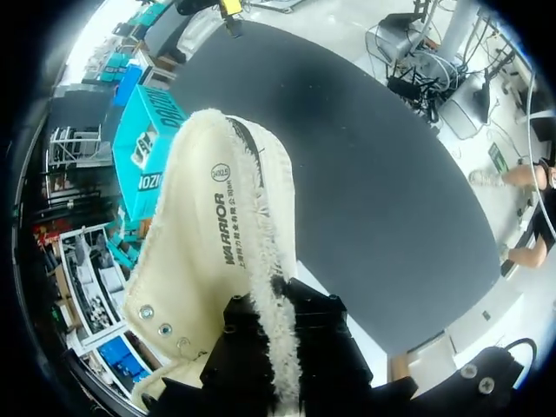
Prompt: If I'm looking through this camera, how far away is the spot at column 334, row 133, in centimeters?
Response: 34.6

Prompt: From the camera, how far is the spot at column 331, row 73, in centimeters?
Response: 33.8

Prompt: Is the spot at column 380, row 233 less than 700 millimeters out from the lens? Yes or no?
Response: Yes

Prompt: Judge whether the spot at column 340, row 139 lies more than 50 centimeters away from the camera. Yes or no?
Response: No

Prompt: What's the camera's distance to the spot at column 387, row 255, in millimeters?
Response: 302

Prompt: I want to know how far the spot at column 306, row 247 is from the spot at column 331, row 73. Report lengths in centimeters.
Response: 40.8

